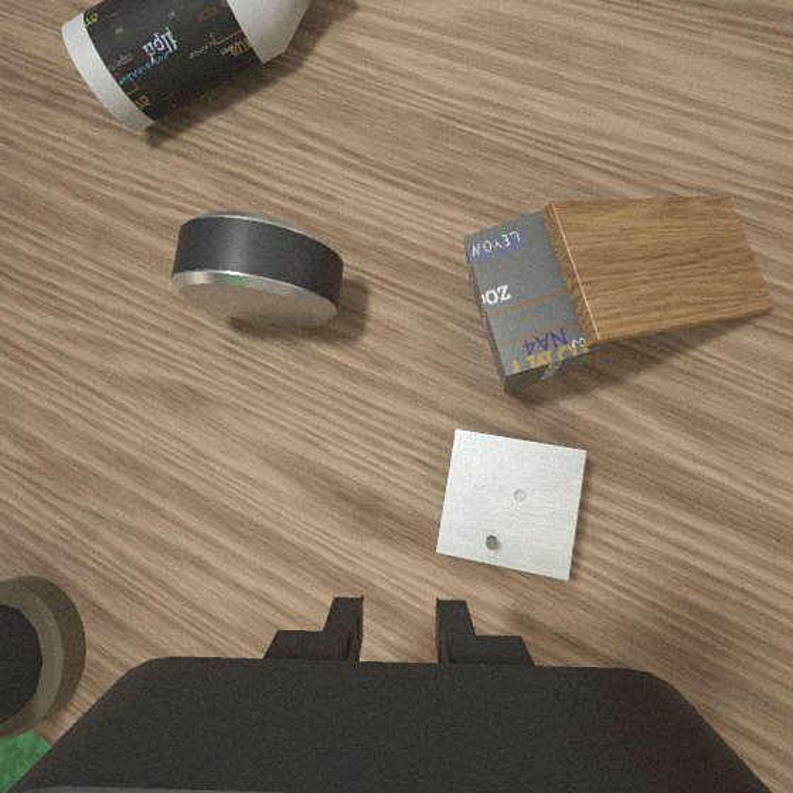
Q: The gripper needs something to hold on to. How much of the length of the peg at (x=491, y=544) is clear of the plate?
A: 9 mm
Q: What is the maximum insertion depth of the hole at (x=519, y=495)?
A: 3 mm
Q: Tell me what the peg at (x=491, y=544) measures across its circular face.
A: 5 mm
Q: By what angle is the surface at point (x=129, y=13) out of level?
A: 11°
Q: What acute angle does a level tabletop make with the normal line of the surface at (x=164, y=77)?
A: 17°
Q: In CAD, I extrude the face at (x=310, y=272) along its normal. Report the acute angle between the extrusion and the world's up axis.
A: 60°
